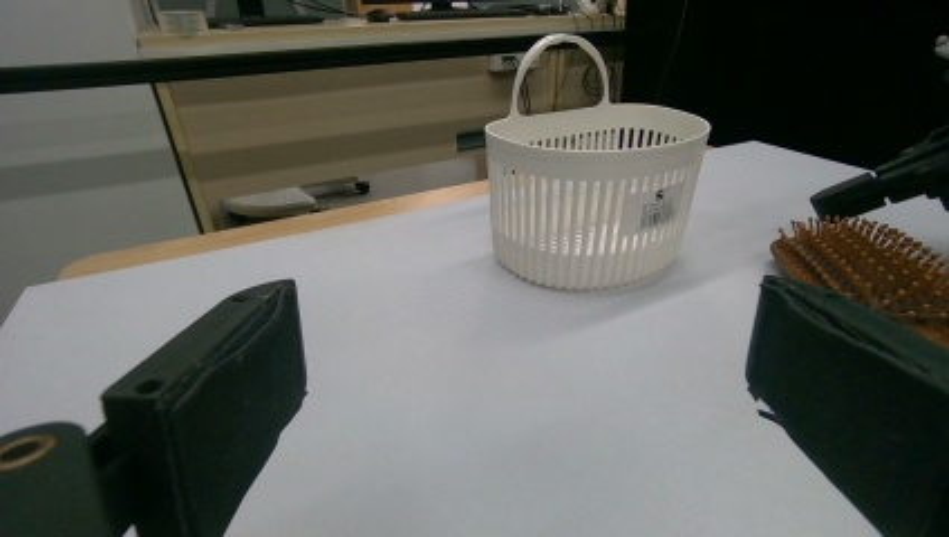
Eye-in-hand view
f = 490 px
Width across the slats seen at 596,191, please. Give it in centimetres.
14.4
